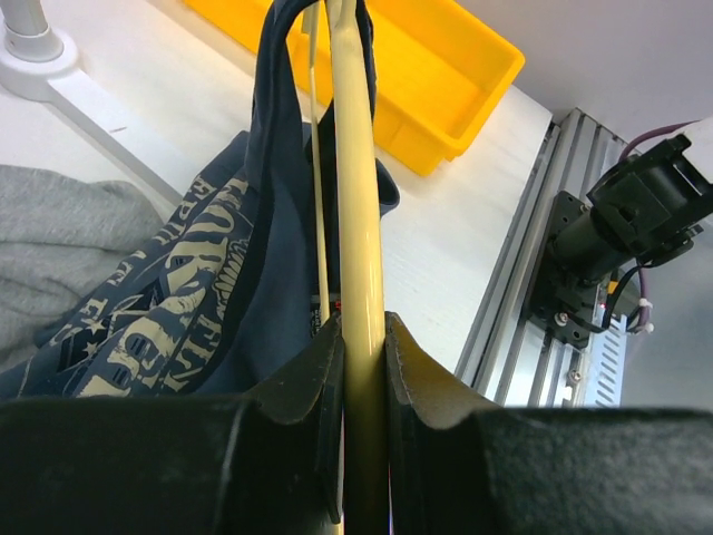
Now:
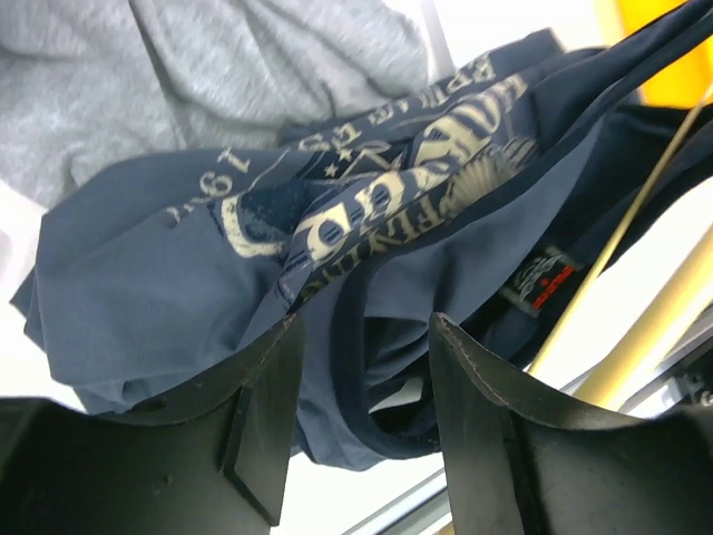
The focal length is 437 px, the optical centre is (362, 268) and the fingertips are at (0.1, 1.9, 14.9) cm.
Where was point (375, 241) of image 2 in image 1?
[175, 381]
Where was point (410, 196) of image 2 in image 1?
[176, 326]
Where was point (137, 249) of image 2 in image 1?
out of view
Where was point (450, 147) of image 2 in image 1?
[198, 264]
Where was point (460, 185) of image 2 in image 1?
[226, 288]
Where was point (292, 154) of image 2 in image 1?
[40, 356]
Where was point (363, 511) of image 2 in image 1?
out of view
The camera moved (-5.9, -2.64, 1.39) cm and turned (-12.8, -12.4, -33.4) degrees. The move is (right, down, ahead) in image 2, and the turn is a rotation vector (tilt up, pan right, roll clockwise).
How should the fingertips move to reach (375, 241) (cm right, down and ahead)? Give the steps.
Same point in image 1: (175, 381)
Lens distortion: small
With the camera's turn undone = (175, 381) rotated by (12.8, 12.4, 33.4) degrees = (274, 196)
Parallax in x = 274 - 375 = -101 px
Pixels from centre = 274 - 362 = -88 px
Depth = (focal length · move right - pixels from centre · move ahead) / parallax = (437 · (-5.9) - (-88) · 1.39) / (-101) = (-2578.3 - (-122.32)) / (-101) = -2455.98 / (-101) = 24.3 cm
Right of the camera = (x - centre x) · depth / focal length = (375 - 362) · 24.3 / 437 = 0.7 cm
Down from the camera = (y - centre y) · depth / focal length = (241 - 268) · 24.3 / 437 = -1.5 cm
Offset = (right, down, depth) - fingertips = (0.7, -1.5, 24.3) - (0.1, 1.9, 14.9) = (0.6, -3.4, 9.4) cm
Is that point where the fingertips would close? no
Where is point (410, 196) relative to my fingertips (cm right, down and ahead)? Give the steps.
Same point in image 1: (176, 326)
Lens distortion: small
With the camera's turn undone = (176, 326) rotated by (12.8, 12.4, 33.4) degrees = (299, 152)
Parallax in x = 299 - 410 = -111 px
Pixels from centre = 299 - 362 = -63 px
Depth = (focal length · move right - pixels from centre · move ahead) / parallax = (437 · (-5.9) - (-63) · 1.39) / (-111) = (-2578.3 - (-87.57)) / (-111) = -2490.73 / (-111) = 22.4 cm
Right of the camera = (x - centre x) · depth / focal length = (410 - 362) · 22.4 / 437 = 2.5 cm
Down from the camera = (y - centre y) · depth / focal length = (196 - 268) · 22.4 / 437 = -3.7 cm
Offset = (right, down, depth) - fingertips = (2.5, -3.7, 22.4) - (0.1, 1.9, 14.9) = (2.4, -5.6, 7.5) cm
Is that point where the fingertips would close? no
